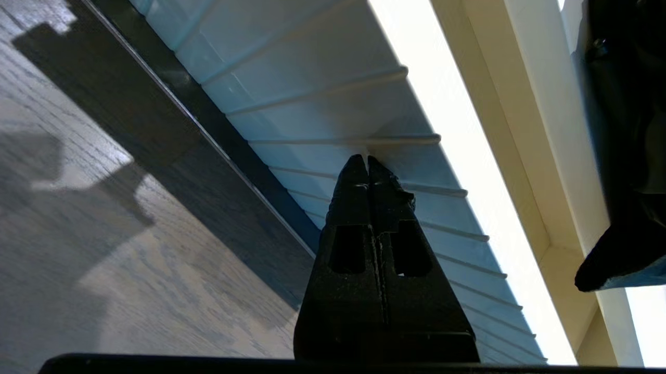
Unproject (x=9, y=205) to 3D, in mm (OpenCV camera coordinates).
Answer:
(-343, 18, 347)

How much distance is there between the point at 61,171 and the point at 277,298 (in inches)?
13.27

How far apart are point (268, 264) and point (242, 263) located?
43mm

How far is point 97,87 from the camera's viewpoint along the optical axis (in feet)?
1.24

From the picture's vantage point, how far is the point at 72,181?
1.226ft

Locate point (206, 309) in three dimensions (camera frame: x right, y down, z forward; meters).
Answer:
(-0.183, 0.174, 0.474)

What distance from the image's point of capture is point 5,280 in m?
0.35

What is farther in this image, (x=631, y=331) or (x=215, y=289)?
(x=215, y=289)

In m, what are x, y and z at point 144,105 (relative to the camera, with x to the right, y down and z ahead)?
(-0.232, -0.101, 0.405)

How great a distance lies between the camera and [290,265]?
1.782ft

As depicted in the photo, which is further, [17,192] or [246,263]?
[246,263]

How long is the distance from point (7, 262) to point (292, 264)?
342mm

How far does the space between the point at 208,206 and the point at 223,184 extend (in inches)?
1.47

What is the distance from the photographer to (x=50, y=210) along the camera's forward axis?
0.37m

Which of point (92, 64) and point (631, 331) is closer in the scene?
point (631, 331)

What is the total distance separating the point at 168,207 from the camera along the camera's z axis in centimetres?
43.1

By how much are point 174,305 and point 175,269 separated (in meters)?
0.05

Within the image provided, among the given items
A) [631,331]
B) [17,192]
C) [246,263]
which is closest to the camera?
[631,331]

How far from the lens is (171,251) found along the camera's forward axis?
1.440ft

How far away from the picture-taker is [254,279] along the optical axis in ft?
1.68

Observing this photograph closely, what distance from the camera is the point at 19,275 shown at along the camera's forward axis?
358 mm

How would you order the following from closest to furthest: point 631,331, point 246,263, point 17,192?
point 631,331 < point 17,192 < point 246,263

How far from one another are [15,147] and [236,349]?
37.7 centimetres
